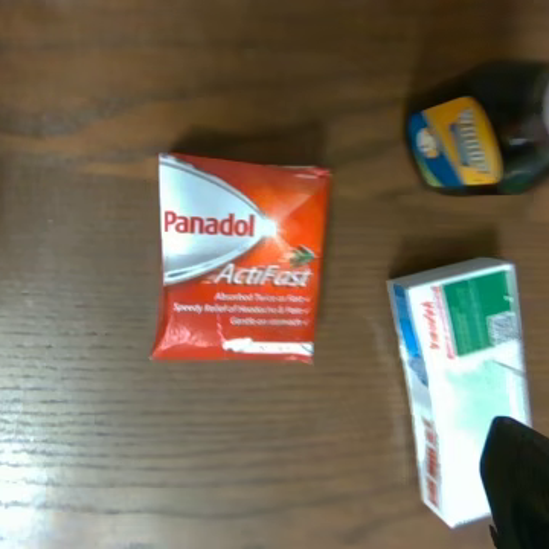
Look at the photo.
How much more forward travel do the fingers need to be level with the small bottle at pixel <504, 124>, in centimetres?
10.4 centimetres
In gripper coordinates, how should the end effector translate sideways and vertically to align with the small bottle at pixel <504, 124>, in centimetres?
9.1 centimetres to the right, 4.7 centimetres up
